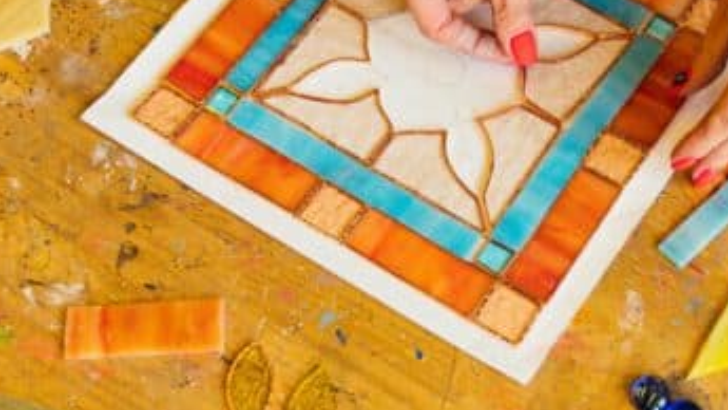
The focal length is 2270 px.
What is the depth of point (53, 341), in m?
1.072
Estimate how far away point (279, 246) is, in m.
1.096
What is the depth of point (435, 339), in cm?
107.3
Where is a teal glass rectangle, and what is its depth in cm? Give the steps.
Pixel: (357, 178)
Opposite edges: (237, 108), (477, 250)
Apparent span = sqrt((477 - 237)**2 + (250 - 108)**2) = 279 px
Real span ~ 13.7 cm
Distance = focal length * real span / apparent span = 2270 * 13.7 / 279 = 111.5 cm
